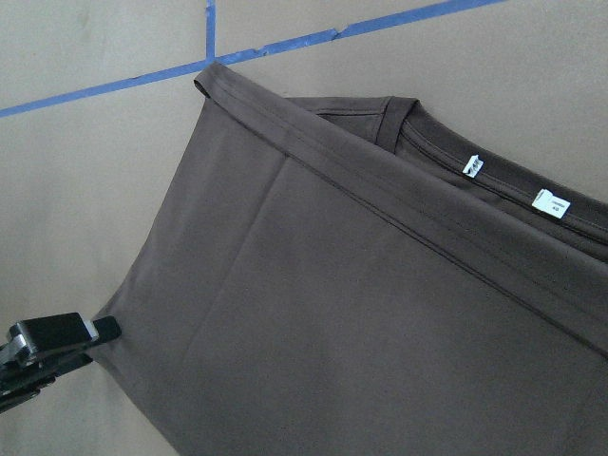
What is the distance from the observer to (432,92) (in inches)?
12.71

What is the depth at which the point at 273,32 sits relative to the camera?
38.6 cm

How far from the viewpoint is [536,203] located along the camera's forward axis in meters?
0.287

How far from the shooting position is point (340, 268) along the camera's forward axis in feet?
1.108

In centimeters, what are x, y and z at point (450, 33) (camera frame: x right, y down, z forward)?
(10.7, -14.1, 32.2)

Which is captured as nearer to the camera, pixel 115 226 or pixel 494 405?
pixel 494 405

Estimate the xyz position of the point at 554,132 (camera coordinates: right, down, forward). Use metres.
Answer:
(0.163, -0.062, 0.288)

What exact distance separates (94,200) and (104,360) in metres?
0.162

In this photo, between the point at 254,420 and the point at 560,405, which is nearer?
the point at 560,405

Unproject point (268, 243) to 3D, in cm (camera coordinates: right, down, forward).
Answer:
(-3.1, 1.4, 36.6)

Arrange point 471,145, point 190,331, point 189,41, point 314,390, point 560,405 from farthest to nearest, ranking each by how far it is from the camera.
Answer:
point 189,41
point 190,331
point 314,390
point 471,145
point 560,405

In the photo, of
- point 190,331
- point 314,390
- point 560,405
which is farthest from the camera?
point 190,331

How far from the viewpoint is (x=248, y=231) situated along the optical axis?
376 millimetres

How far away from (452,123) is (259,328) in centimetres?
21.7

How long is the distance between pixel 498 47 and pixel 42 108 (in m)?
0.485

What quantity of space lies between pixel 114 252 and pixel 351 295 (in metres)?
0.251

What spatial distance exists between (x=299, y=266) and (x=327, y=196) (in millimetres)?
60

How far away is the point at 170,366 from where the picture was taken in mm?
393

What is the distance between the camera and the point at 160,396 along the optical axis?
1.293 ft

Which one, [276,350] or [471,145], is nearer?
[471,145]

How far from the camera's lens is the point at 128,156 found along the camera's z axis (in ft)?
1.457

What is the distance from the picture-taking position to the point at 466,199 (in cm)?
30.5

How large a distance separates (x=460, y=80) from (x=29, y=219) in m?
0.472
